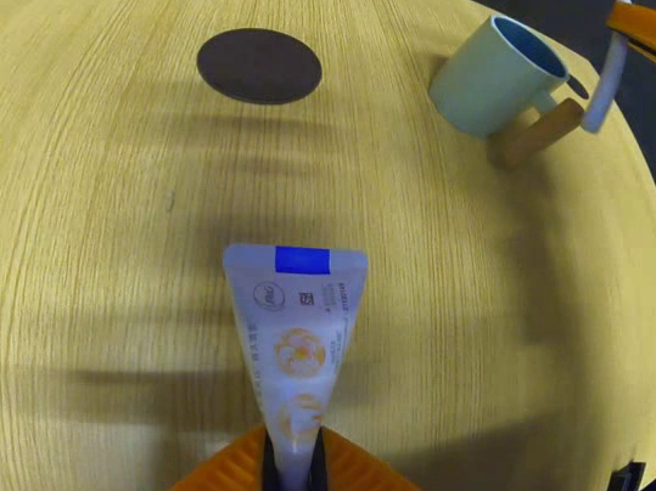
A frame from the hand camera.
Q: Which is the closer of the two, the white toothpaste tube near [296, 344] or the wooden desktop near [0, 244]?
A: The white toothpaste tube
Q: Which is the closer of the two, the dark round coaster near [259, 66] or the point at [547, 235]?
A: The dark round coaster near [259, 66]
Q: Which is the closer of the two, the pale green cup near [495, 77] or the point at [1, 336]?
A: The point at [1, 336]
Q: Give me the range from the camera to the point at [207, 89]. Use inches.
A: 8.2 in
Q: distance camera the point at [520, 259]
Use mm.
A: 248 mm
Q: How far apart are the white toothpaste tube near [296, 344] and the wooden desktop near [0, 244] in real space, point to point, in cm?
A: 15.9 cm
